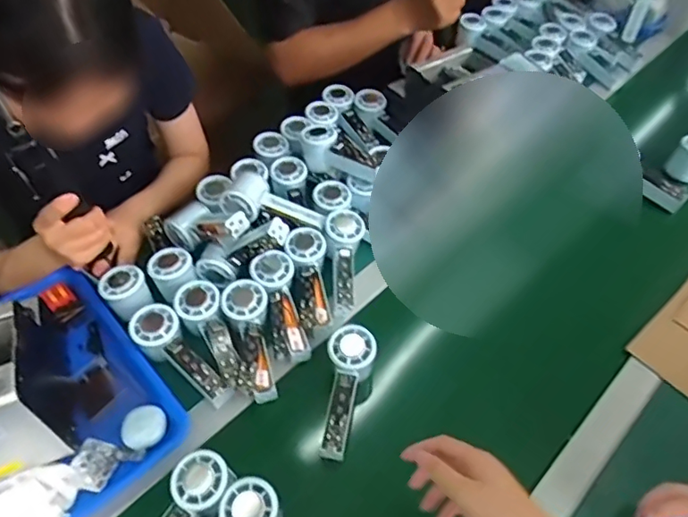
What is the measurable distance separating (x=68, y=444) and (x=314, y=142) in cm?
50.7

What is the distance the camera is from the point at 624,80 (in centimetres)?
108.0

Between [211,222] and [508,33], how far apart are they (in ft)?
2.429

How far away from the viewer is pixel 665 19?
1172mm

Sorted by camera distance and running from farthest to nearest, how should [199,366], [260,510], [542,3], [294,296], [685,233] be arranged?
[542,3]
[685,233]
[294,296]
[199,366]
[260,510]

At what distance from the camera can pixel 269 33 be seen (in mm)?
1012

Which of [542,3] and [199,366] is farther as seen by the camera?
[542,3]

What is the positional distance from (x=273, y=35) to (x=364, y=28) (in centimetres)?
19.4

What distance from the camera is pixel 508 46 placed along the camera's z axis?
107.4 cm

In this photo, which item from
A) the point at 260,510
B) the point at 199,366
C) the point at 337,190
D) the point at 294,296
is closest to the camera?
the point at 260,510

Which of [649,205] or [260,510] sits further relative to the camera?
[649,205]

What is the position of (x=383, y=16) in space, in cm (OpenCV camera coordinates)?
(6.8, -41.3, 89.6)

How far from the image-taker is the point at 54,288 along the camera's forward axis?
71.8 centimetres

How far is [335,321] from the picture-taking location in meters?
0.695

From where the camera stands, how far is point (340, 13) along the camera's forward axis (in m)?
0.941

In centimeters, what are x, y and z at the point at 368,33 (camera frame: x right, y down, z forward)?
(4.3, -39.4, 92.0)

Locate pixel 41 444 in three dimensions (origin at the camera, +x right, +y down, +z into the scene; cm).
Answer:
(-31.6, 19.4, 54.8)

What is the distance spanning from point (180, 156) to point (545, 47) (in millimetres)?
730

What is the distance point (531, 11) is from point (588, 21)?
120mm

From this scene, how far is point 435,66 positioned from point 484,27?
271 mm

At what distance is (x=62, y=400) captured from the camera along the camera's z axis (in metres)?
0.627

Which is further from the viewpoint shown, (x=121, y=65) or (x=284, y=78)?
(x=284, y=78)

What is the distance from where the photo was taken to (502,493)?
1.399 feet
